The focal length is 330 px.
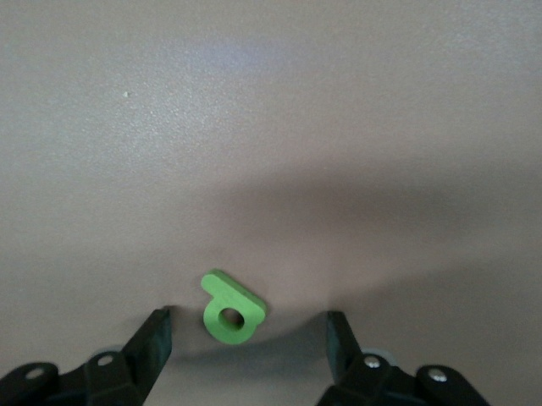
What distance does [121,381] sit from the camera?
0.100m

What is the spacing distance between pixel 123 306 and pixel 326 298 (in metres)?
0.096

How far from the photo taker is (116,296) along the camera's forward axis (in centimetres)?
15.4

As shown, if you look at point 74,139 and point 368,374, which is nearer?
point 368,374

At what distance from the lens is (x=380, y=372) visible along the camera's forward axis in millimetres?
104

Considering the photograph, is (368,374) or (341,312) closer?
(368,374)

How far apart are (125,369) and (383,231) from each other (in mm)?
112

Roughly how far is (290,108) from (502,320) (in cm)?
13.4

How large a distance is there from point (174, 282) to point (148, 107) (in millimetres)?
79

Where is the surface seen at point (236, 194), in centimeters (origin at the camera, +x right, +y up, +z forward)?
(-1.6, 0.4, 14.4)

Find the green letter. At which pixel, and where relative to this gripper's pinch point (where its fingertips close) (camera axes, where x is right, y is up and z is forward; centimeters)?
(230,307), offset (-0.8, 1.3, -1.5)

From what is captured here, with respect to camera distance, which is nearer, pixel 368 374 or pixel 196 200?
pixel 368 374

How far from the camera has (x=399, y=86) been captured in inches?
5.30

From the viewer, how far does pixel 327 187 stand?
14.2 cm

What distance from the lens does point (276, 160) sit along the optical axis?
141 millimetres

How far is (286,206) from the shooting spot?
0.472 feet

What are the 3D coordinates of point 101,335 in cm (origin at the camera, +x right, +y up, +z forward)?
(-8.3, -6.3, 15.7)

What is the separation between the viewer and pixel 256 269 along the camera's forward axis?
0.149m
